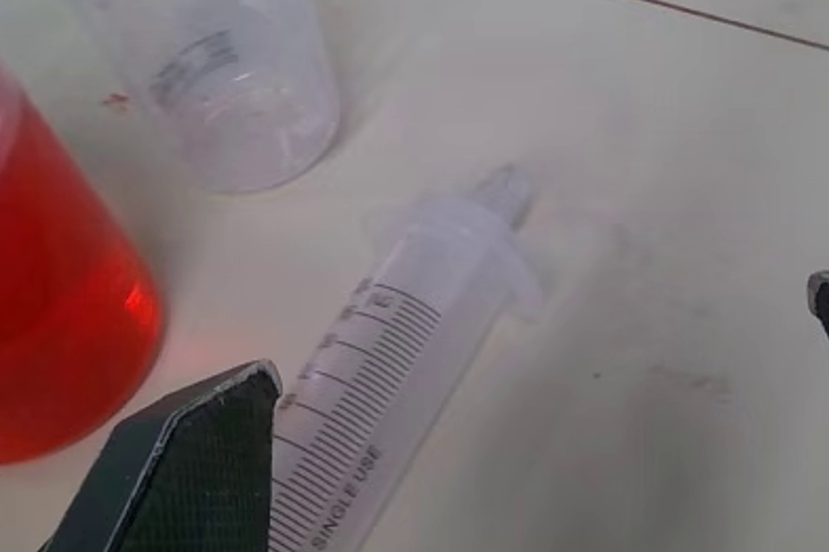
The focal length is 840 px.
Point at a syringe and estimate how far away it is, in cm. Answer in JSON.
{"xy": [372, 420], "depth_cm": 19.9}
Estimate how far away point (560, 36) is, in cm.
27.7
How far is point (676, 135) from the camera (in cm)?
25.1
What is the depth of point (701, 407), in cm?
20.6
